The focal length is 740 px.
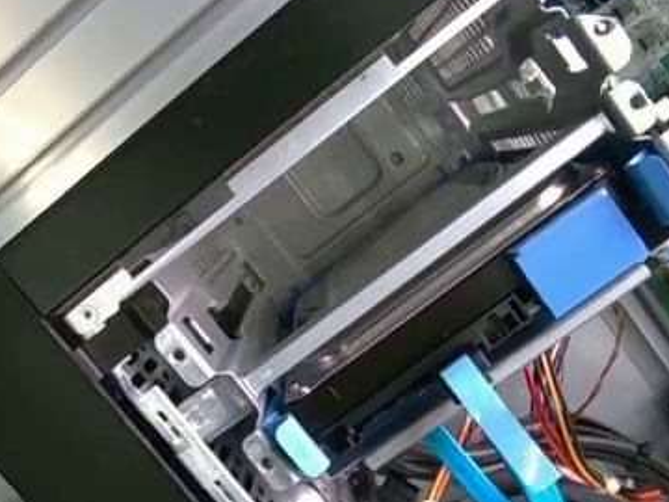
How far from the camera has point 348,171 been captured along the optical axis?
33.2 cm

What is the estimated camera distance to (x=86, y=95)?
0.329 meters

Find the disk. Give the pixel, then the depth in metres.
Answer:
(445,348), 0.187 metres

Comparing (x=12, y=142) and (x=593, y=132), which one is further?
(x=12, y=142)

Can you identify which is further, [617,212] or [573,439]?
[573,439]

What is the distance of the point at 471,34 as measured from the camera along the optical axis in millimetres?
240

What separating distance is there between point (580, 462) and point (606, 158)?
144mm

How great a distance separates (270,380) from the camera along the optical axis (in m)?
0.187

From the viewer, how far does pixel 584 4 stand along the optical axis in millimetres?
311

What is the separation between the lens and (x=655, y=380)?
1.123ft

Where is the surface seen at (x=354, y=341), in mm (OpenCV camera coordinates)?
(5, 24, 192)

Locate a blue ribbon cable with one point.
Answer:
[517,443]

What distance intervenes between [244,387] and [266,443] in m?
0.015

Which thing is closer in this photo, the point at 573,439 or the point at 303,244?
the point at 573,439

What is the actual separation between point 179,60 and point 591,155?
20.2cm

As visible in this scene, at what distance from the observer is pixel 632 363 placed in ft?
1.119

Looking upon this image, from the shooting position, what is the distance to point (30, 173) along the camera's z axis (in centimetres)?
33.2

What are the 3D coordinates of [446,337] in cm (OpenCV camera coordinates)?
(2.8, 2.2, 18.7)

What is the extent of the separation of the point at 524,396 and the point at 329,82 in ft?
0.666
